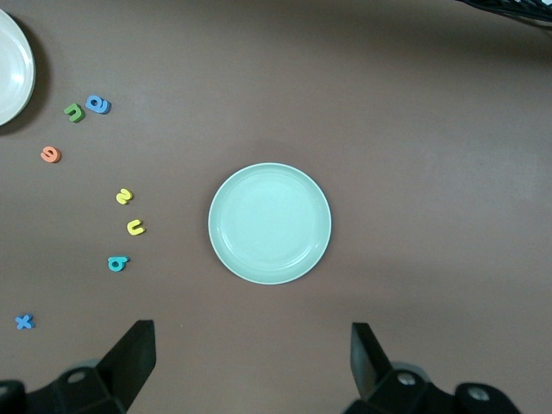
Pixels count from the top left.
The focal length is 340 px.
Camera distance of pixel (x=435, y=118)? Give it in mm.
545
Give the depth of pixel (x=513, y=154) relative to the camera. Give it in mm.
552
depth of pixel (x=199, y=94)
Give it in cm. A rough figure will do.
54
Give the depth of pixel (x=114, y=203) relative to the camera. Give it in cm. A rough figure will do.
56
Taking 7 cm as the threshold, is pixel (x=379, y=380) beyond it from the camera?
yes
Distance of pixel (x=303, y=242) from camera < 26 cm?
no
